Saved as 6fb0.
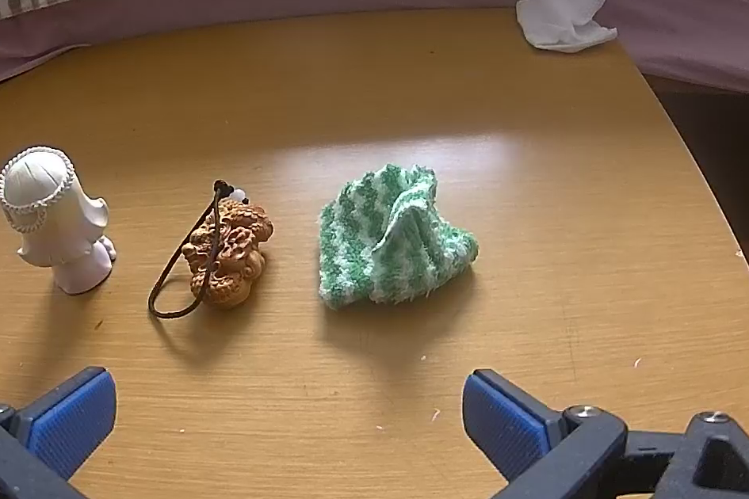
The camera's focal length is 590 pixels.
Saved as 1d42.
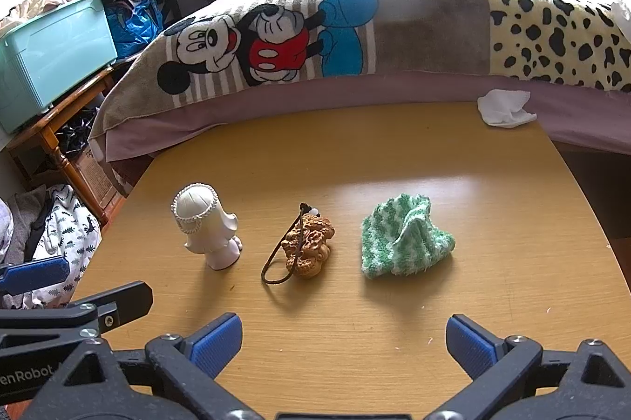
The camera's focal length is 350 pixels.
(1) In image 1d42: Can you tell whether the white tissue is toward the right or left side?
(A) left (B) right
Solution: B
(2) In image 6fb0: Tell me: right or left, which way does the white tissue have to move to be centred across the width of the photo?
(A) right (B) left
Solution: B
